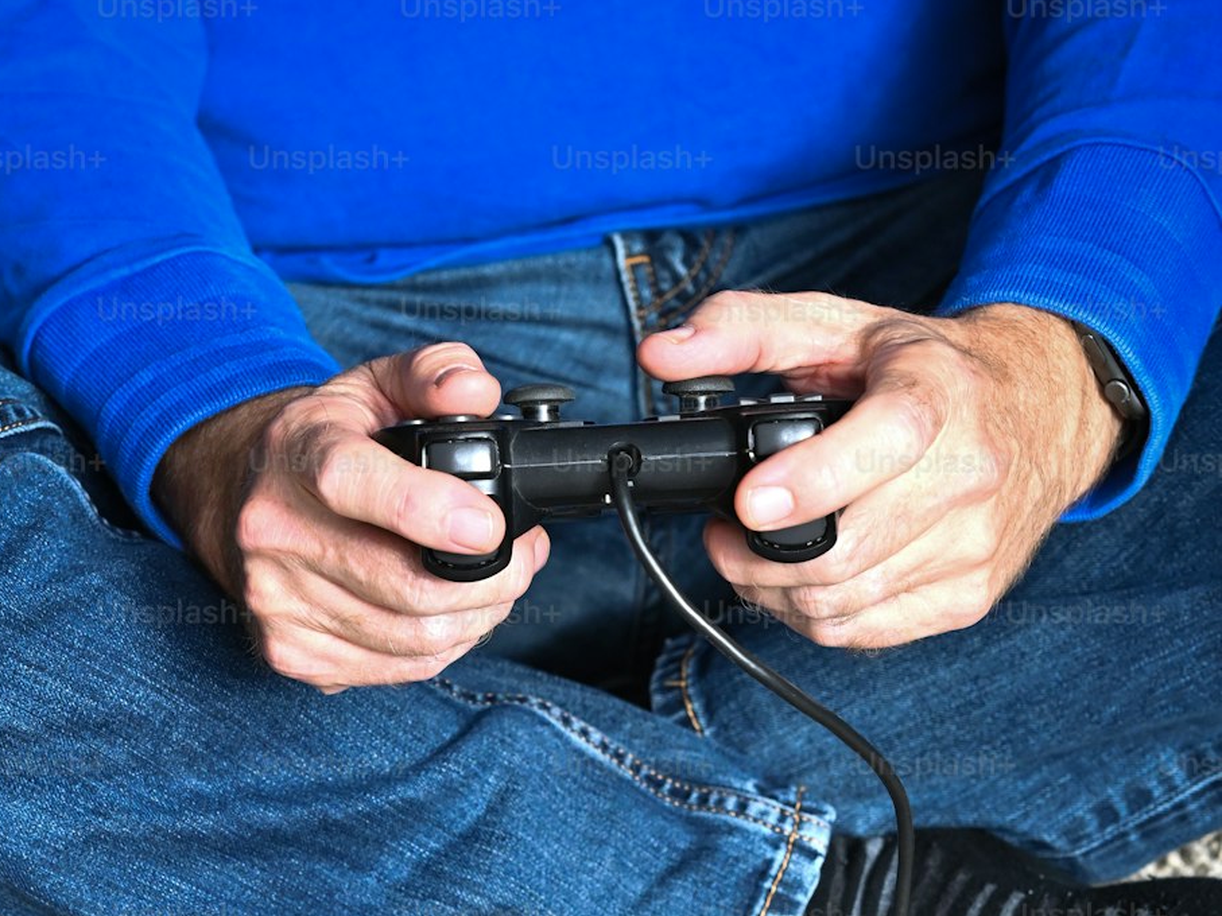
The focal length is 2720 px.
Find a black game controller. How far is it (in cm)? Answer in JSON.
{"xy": [615, 451], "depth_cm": 85.0}
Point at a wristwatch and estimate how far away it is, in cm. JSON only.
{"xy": [1116, 388], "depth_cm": 98.8}
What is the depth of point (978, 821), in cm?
117.8
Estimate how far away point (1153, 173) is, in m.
1.031
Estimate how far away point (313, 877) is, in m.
1.035
